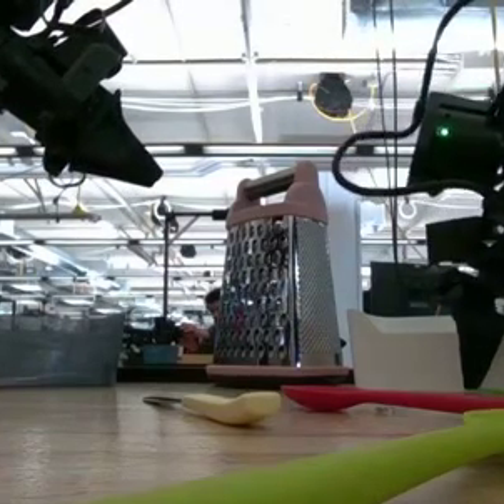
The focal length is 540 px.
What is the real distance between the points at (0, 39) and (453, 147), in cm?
36.1
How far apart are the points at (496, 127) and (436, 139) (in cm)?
4.5
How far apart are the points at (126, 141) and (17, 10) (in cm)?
13.4
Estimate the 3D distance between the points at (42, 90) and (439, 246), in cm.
33.4
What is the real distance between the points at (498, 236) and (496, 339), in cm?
12.3
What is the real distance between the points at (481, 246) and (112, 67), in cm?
29.0
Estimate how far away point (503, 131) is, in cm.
40.4
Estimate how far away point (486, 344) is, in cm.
44.0
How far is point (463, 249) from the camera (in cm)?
36.8
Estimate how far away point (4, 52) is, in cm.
42.7
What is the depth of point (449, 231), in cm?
37.3
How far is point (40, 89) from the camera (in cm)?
43.7
